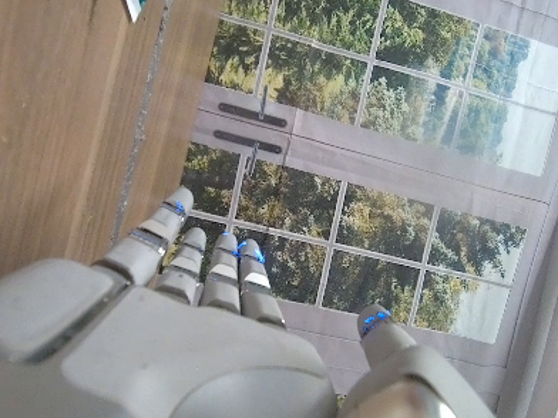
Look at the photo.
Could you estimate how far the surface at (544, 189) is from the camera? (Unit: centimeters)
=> 66cm
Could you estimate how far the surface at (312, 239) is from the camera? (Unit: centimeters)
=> 61cm
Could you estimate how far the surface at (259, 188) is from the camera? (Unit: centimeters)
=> 59cm
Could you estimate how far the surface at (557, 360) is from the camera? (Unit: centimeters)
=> 65cm
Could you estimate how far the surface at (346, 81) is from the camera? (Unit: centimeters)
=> 61cm
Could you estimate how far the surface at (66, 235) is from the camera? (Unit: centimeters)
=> 22cm
